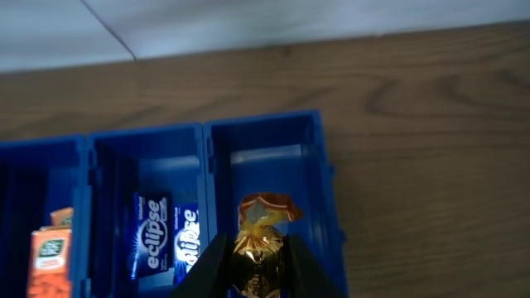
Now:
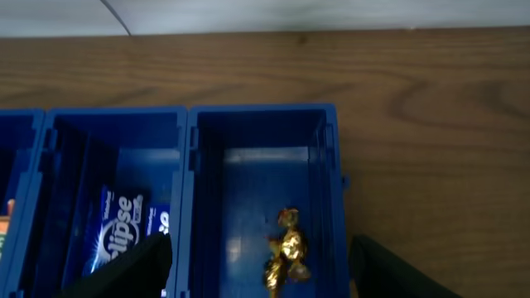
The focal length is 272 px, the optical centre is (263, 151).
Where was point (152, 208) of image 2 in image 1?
[177, 207]
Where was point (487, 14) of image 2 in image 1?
[438, 19]
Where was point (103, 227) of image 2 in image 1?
[139, 226]
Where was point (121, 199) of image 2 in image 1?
[150, 202]
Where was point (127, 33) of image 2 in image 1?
[133, 58]
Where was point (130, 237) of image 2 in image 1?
[161, 233]
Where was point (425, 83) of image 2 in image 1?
[393, 81]
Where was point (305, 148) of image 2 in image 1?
[298, 145]
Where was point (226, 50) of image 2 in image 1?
[222, 66]
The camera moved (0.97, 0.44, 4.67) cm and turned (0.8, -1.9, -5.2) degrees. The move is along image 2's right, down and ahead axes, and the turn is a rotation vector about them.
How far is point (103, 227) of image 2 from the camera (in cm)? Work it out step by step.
In image 1: (139, 226)
Lens distortion: small
Corrected for the turn = (139, 226) rotated by (-0.8, 1.9, 5.2) degrees = (143, 218)
Disparity in x = 143 − 103 = 40 px
Pixels from centre = 143 − 263 = -120 px
Depth = (focal length × move right − pixels from centre × move ahead) / disparity = (272 × 0.97 − (-120) × 4.67) / 40 = (263.84 − (-560.4)) / 40 = 824.24 / 40 = 20.6 cm
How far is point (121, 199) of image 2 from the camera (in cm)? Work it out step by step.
In image 1: (150, 202)
Lens distortion: small
Corrected for the turn = (150, 202) rotated by (-0.8, 1.9, 5.2) degrees = (156, 195)
Disparity in x = 156 − 121 = 35 px
Pixels from centre = 156 − 263 = -107 px
Depth = (focal length × move right − pixels from centre × move ahead) / disparity = (272 × 0.97 − (-107) × 4.67) / 35 = (263.84 − (-499.69)) / 35 = 763.53 / 35 = 21.8 cm
